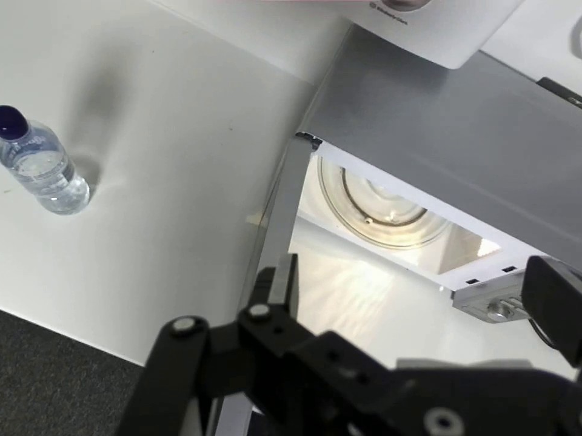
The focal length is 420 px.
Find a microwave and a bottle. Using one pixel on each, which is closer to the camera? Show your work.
Microwave: at (467, 151), depth ≈ 54.3 cm
Bottle: at (45, 166), depth ≈ 48.7 cm
Compare the depths: 48.7 < 54.3
Closer: bottle
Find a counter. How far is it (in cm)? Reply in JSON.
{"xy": [176, 241], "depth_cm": 64.1}
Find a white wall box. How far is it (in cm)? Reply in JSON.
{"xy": [454, 31], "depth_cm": 48.7}
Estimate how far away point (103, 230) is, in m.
0.62
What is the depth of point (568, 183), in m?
0.57
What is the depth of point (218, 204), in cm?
67.8
